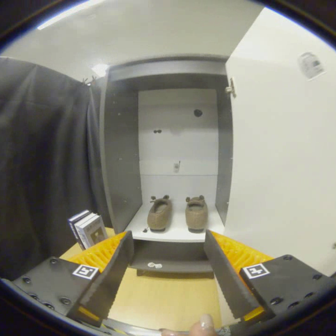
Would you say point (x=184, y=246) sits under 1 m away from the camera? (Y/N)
Y
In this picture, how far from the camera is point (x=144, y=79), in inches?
Roughly 16.6 in
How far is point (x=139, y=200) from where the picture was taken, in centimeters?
Roughly 67.1 cm
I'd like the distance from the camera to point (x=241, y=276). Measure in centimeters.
Roughly 6.0 cm
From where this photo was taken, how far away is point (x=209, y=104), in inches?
Roughly 23.9 in
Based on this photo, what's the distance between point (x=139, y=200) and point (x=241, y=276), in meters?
Roughly 0.643 m
